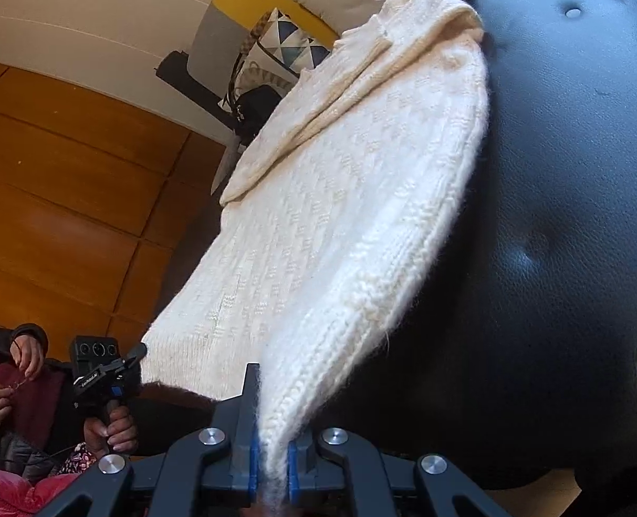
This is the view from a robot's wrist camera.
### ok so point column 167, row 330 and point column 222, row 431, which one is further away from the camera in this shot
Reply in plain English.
Point column 167, row 330, by depth.

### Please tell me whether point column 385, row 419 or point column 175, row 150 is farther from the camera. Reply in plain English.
Point column 175, row 150 is farther.

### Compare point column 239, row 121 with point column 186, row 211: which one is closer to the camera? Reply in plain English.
Point column 239, row 121, by the look of it.

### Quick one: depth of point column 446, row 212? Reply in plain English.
11.6 cm or so.

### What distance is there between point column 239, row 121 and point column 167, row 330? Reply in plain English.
I'd say 91.5 cm.

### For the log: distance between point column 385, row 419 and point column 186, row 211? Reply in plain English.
Around 157.6 cm, point to point.

